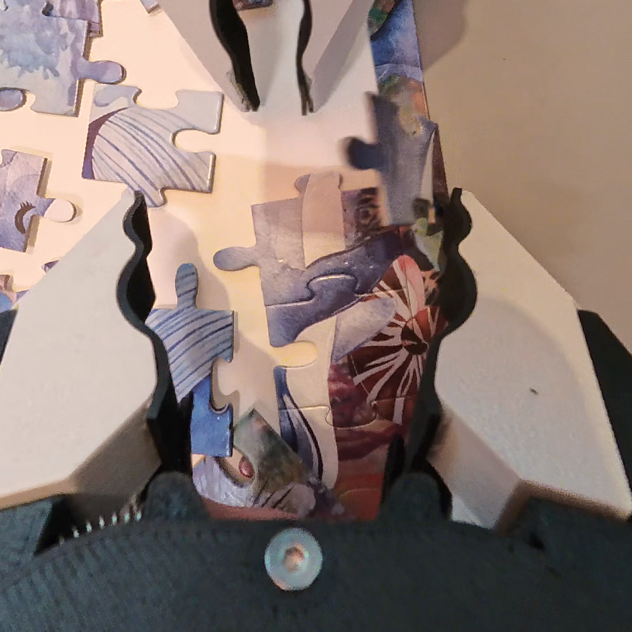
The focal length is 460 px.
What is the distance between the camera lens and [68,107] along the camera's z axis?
0.498ft

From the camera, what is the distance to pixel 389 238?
0.151 meters

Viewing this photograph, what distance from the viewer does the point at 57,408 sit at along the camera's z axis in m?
0.071

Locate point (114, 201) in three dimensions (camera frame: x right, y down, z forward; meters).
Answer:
(-0.071, -0.042, 0.155)

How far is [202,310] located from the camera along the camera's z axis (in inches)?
6.15

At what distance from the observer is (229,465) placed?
0.540 feet

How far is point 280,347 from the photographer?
0.158m

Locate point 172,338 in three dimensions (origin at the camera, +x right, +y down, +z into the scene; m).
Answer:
(-0.050, 0.006, 0.160)

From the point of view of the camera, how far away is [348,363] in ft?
0.513

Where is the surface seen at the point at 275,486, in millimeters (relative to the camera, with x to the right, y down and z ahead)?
(-14, 53, 162)

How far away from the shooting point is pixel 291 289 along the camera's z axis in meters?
0.155

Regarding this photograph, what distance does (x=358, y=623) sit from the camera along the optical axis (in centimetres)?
5.1
